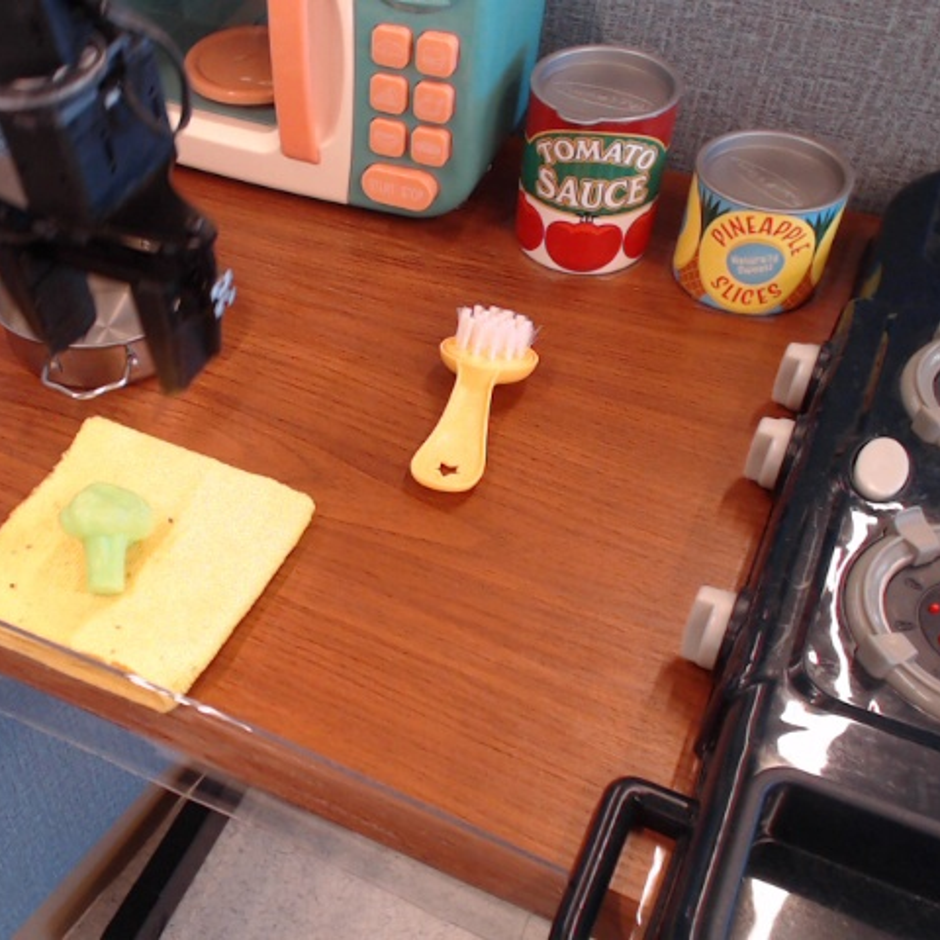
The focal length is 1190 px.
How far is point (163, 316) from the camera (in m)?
0.371
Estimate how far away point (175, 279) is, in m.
0.366
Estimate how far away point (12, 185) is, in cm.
38.7
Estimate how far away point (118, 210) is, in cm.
36.9
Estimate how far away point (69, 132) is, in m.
0.344
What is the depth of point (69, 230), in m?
0.370
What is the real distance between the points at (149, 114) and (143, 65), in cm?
1.5
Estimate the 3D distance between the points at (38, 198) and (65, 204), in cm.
1.2
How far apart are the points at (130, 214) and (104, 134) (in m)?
0.025
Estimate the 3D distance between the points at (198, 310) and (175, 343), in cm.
1.3
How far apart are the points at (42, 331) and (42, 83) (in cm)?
10.6
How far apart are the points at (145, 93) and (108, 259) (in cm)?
5.3
